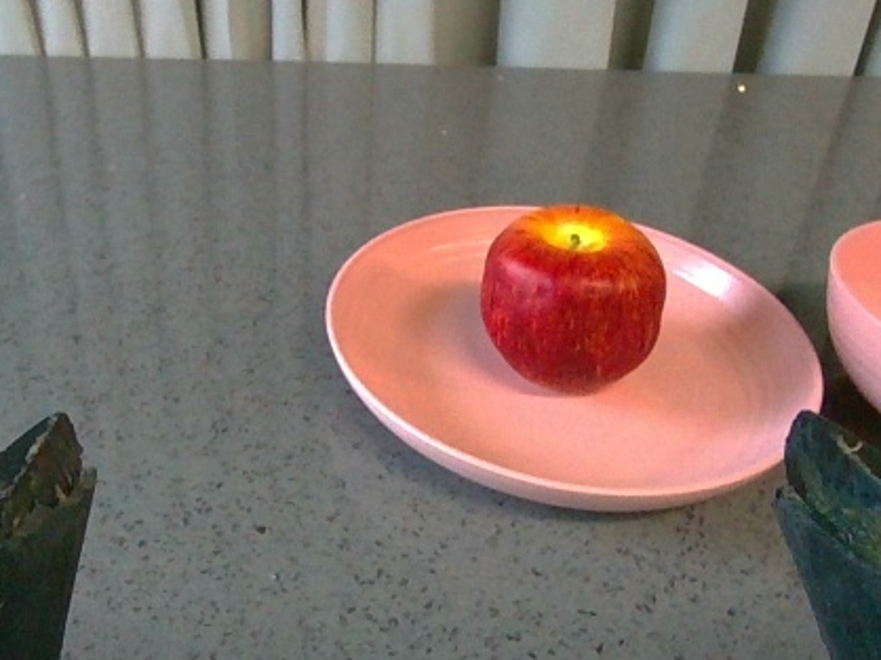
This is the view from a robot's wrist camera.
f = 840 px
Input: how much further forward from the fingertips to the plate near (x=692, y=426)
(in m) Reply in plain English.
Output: Looking down the gripper's axis, the fingertips are behind the plate near (x=692, y=426) by 0.165 meters.
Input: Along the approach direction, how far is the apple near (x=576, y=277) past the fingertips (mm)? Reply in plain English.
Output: In the gripper's forward direction, the gap from the tips to the apple near (x=576, y=277) measures 179 millimeters.
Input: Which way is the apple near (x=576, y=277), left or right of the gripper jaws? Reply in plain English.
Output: To line up with the apple near (x=576, y=277), the gripper must shift right.
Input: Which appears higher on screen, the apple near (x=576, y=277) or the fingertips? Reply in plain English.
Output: In the picture, the apple near (x=576, y=277) appears higher than the fingertips.
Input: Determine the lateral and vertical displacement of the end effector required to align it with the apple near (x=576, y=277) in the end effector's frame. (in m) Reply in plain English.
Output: The alignment correction needed for the apple near (x=576, y=277) in the tool frame is 0.075 meters right and 0.091 meters down.
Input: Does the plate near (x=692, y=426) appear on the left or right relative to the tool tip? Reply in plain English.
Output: To reach the plate near (x=692, y=426), the hand has to go right.
